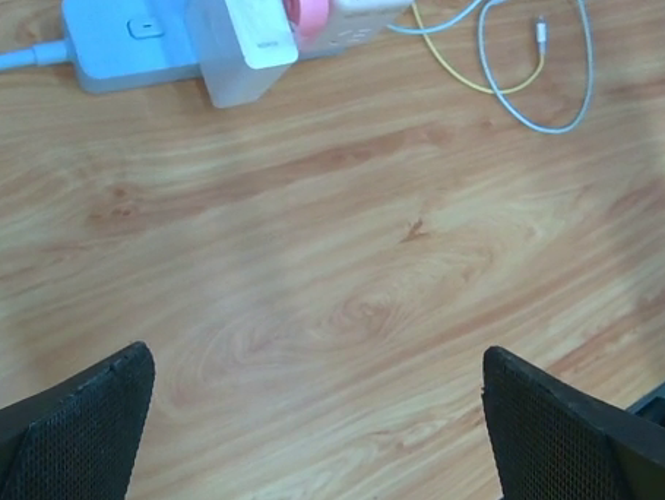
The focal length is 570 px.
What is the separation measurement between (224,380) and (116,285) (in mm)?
80

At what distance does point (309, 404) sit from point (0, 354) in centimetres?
17.1

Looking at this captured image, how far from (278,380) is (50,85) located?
0.205 metres

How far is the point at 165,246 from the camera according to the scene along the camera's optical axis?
1.037 ft

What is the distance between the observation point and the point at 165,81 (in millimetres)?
325

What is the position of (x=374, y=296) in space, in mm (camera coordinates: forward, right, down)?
(376, 28, 31)

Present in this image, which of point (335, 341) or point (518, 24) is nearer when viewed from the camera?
point (335, 341)

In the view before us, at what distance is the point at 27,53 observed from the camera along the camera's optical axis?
28.2 cm

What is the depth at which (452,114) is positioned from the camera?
426 millimetres

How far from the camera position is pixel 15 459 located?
0.080 meters

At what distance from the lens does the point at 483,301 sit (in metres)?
0.418

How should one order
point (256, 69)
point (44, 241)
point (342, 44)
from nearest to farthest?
1. point (256, 69)
2. point (44, 241)
3. point (342, 44)

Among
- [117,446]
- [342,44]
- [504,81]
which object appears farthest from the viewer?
[504,81]

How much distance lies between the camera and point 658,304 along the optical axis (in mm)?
513

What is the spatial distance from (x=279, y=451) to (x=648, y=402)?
346mm

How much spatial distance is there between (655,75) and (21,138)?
54.3 cm

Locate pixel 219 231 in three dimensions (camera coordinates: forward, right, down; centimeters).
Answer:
(33.2, -6.6, -1.0)

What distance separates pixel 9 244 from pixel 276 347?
15.4 cm

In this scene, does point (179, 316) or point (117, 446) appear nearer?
point (117, 446)

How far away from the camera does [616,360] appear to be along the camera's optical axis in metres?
0.478

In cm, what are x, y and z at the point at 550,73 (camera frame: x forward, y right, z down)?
(48.0, 17.9, -14.5)

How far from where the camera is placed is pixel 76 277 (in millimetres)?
292
